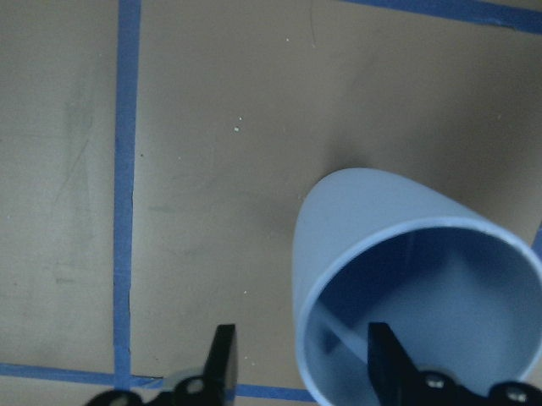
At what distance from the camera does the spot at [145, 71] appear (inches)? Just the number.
7.4
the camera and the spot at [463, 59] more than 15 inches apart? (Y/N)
N
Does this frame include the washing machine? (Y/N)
N
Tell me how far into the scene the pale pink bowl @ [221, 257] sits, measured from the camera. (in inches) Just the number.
No pale pink bowl visible
